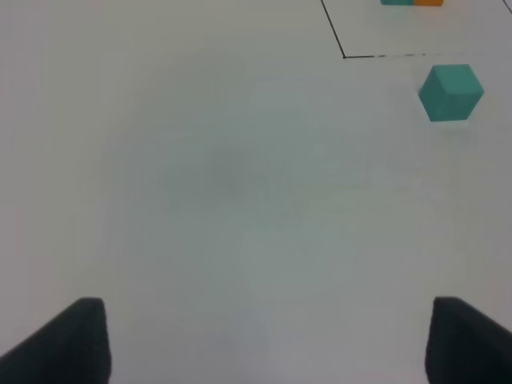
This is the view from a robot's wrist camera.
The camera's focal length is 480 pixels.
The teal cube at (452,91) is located 16 inches from the end effector's fingertips.
